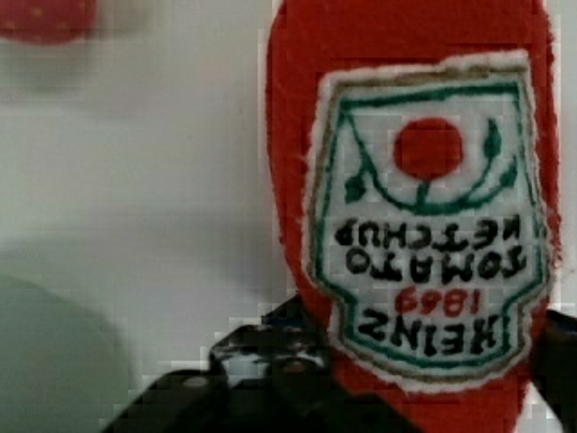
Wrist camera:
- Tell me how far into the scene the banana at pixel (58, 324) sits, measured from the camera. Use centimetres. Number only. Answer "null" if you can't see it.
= null
